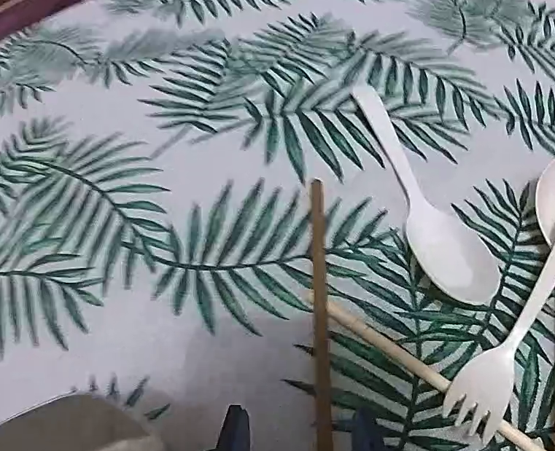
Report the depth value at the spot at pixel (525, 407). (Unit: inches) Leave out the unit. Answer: 5.8
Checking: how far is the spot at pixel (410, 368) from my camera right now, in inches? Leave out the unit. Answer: 6.3
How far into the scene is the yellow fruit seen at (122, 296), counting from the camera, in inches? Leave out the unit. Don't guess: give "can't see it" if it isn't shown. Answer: can't see it
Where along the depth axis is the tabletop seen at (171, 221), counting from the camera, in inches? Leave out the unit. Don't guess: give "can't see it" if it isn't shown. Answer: 8.4
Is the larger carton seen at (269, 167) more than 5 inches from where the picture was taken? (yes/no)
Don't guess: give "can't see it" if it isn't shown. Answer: can't see it
